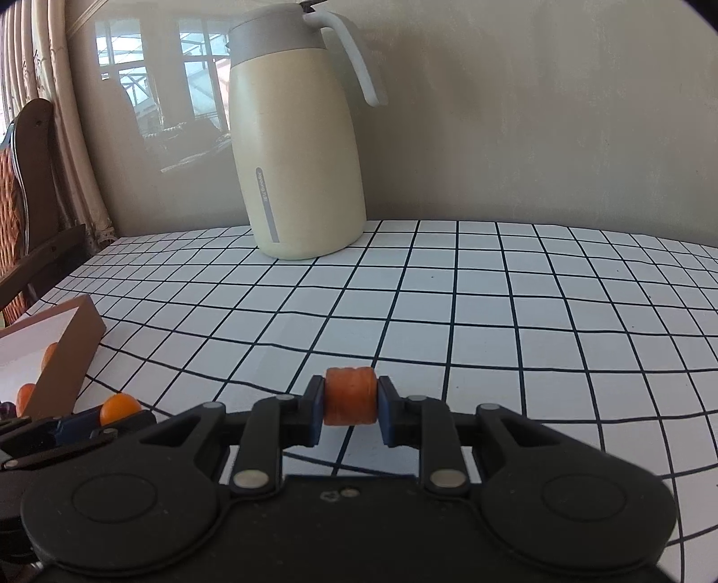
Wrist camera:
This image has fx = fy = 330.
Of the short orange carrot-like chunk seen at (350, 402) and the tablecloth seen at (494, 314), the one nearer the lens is the short orange carrot-like chunk.
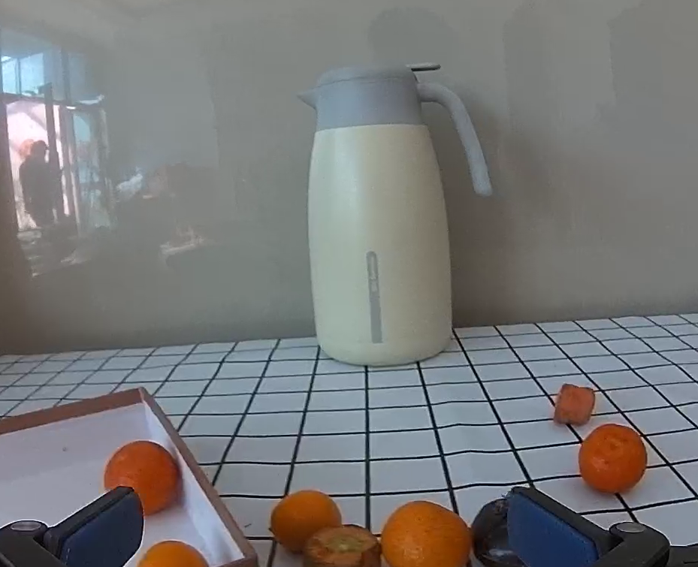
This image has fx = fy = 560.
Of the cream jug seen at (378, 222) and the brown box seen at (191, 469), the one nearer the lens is the brown box.
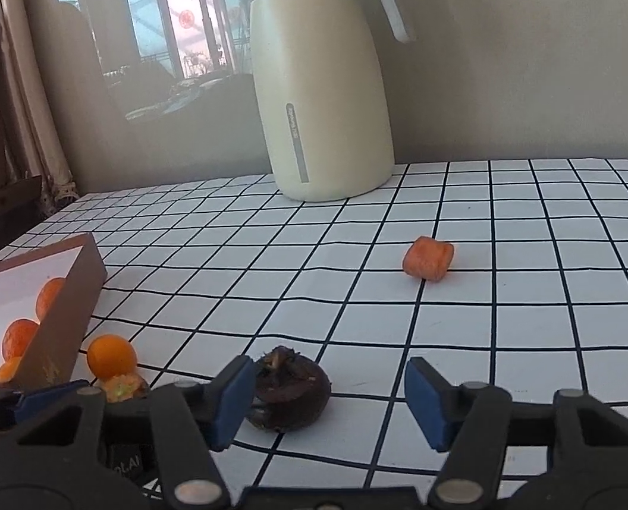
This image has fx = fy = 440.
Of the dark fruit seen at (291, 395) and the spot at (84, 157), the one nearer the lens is the dark fruit seen at (291, 395).
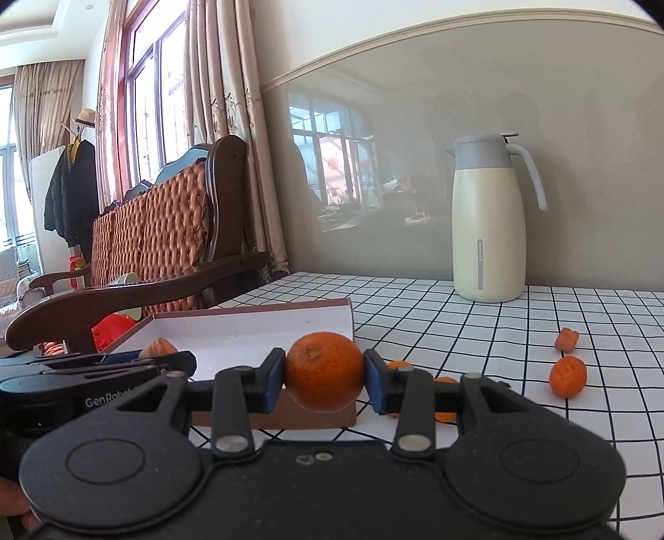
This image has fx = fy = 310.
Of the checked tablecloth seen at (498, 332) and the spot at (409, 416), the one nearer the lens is the spot at (409, 416).
